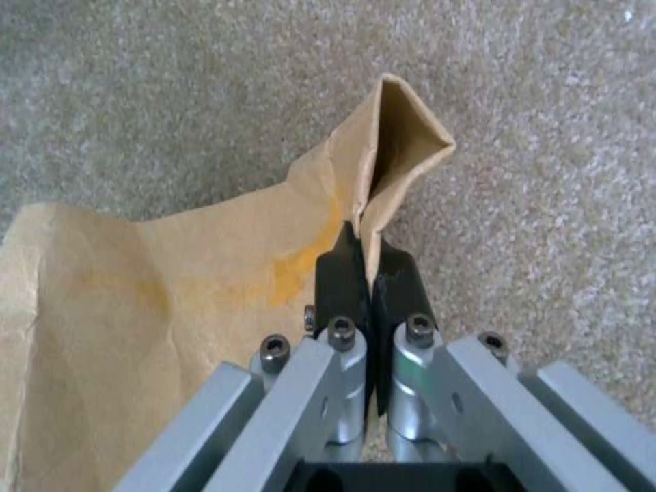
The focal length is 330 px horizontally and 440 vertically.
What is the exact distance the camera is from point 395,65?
166 millimetres

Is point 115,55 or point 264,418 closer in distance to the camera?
point 264,418

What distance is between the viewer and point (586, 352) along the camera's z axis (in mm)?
155

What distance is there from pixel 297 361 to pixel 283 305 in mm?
93

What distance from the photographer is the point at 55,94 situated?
188 millimetres

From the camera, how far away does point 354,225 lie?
13.1cm

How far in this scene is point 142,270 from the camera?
17.8 centimetres

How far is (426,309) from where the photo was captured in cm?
9.8

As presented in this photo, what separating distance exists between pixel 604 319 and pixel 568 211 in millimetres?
41

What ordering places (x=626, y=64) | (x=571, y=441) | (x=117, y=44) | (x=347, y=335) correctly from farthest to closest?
(x=117, y=44) → (x=626, y=64) → (x=347, y=335) → (x=571, y=441)

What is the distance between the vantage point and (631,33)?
150 mm

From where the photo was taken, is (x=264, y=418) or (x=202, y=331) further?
(x=202, y=331)

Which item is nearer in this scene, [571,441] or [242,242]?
[571,441]

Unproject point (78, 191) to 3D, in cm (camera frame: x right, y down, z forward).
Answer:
(-14.0, -2.4, 18.6)

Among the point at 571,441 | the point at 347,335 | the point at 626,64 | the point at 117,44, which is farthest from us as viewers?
the point at 117,44

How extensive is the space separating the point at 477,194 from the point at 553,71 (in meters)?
0.055

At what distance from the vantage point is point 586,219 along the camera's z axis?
0.155m

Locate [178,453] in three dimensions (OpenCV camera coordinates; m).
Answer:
(-0.029, 0.029, 0.063)

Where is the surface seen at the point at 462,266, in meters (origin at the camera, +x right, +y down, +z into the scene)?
(0.064, 0.007, 0.162)

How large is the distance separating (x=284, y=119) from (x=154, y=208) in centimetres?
8.0

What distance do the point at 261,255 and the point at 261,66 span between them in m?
0.074

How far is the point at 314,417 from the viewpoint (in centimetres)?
7.4

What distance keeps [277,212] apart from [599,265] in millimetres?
154
